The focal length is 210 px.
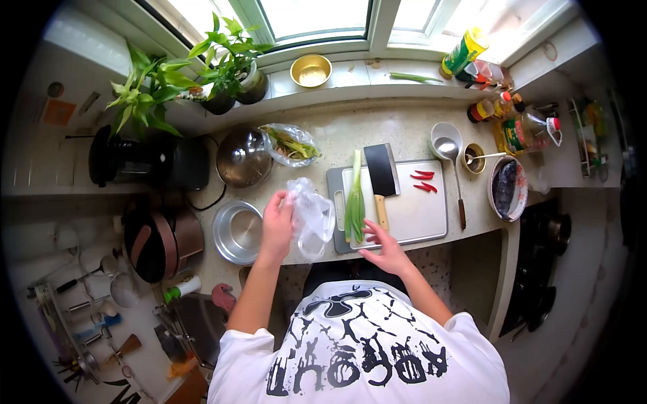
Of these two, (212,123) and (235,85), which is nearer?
(235,85)

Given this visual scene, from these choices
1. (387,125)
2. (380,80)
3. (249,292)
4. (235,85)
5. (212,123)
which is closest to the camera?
(249,292)

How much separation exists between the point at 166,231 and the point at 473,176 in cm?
112.4

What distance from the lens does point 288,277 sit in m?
1.504

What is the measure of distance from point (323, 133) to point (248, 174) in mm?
303

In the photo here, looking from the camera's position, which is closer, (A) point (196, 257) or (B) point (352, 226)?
(B) point (352, 226)

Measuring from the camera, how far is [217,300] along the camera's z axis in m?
0.742

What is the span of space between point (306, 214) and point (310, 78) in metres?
0.420

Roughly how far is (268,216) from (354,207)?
0.346m

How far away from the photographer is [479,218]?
25.78 inches

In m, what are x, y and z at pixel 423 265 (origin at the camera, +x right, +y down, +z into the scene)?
(0.837, 0.535, 1.433)

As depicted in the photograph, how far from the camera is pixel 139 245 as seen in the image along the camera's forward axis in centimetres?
47.5

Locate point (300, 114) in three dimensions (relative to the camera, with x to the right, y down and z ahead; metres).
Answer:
(-0.059, -0.289, 0.688)

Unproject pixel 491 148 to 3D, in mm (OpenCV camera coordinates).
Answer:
(743, -210, 640)

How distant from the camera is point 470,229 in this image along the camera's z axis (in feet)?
2.155

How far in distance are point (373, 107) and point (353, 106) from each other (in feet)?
0.242

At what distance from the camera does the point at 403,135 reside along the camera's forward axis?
0.683 meters

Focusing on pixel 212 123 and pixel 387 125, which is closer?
pixel 212 123

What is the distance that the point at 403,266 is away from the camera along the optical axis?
1.466ft

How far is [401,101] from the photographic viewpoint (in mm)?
639

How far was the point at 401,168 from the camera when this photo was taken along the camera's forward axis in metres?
0.673

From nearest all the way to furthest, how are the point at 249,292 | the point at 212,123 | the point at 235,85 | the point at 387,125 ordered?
the point at 249,292 → the point at 235,85 → the point at 212,123 → the point at 387,125

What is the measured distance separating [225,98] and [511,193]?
1107 mm
